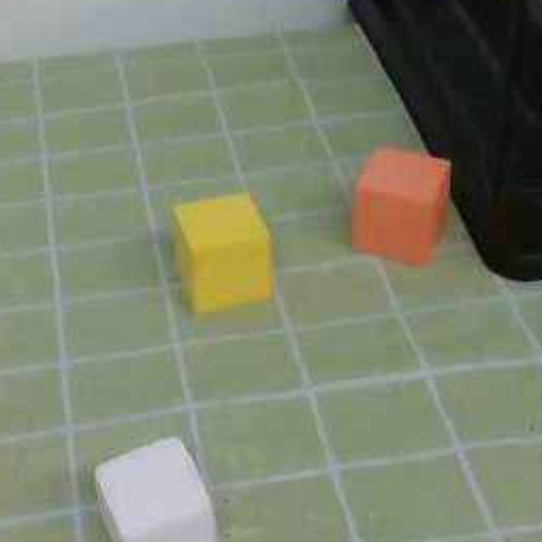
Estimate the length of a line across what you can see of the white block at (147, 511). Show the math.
True size ≈ 3.7 cm
Opposite edges: (108, 527), (205, 488)
Size in pixels = sqrt((205 - 108)^2 + (527 - 488)^2) = 105 px
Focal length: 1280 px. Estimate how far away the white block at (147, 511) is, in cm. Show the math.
Distance = focal length * true size / size in pixels = 1280 * 3.7 / 105 = 45.1 cm
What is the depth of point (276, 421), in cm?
53.1
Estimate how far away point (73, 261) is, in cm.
63.4
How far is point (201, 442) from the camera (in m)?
0.524
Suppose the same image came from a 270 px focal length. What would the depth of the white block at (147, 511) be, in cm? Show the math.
Distance = focal length * true size / size in pixels = 270 * 3.7 / 105 = 9.5 cm
